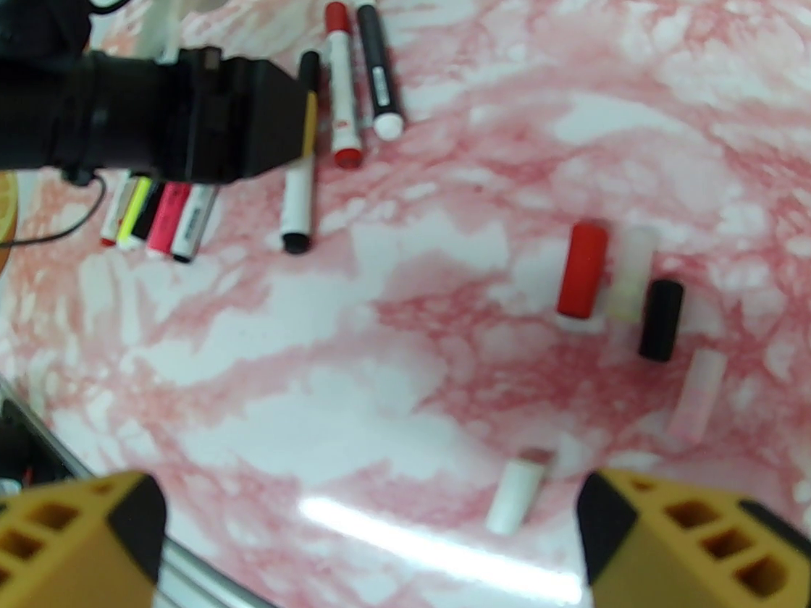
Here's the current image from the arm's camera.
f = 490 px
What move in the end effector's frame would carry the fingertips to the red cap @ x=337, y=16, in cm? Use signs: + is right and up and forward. -2.6, 10.6, 29.1
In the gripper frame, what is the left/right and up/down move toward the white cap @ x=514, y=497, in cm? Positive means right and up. 5.5, -7.3
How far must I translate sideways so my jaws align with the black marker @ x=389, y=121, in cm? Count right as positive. 0.7
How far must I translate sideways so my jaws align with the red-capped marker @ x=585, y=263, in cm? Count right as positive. 8.4
